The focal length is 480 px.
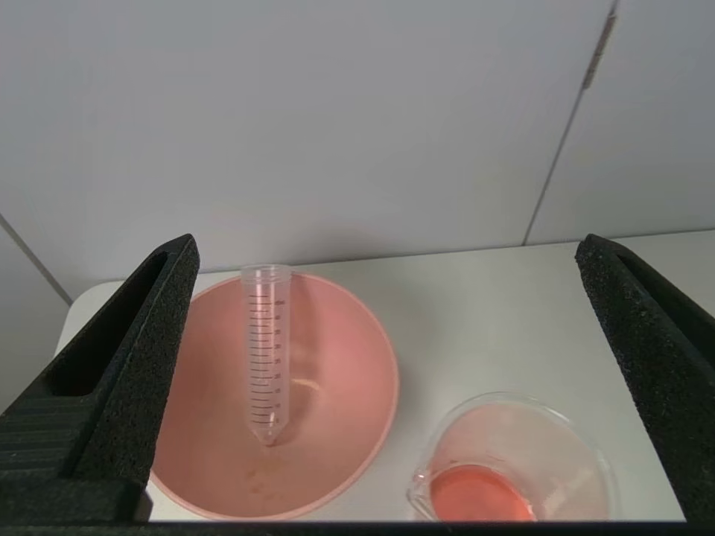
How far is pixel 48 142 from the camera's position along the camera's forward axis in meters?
0.290

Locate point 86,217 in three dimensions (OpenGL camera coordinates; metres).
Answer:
(-0.196, 0.037, -0.342)

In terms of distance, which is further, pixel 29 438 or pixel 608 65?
pixel 608 65

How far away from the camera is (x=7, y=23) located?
0.235 metres

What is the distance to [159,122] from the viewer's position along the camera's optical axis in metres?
0.288

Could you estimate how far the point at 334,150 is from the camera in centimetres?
32.0

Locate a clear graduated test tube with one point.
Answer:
[265, 350]

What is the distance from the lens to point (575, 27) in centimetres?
27.2

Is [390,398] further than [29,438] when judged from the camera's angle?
Yes

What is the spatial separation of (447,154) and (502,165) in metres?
0.044

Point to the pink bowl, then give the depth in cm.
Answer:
(343, 373), 32.2 cm

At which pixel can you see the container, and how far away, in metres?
[518, 461], 0.294 metres

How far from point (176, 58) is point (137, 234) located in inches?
5.99

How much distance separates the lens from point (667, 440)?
0.085 metres

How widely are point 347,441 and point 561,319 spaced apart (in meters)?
0.198

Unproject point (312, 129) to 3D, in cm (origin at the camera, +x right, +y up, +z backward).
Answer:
(-2.9, 8.8, -30.5)

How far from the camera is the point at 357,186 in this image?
34.8 centimetres

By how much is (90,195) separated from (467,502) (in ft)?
1.046

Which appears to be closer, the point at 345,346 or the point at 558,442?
the point at 558,442

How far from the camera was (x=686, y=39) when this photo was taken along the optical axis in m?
0.285
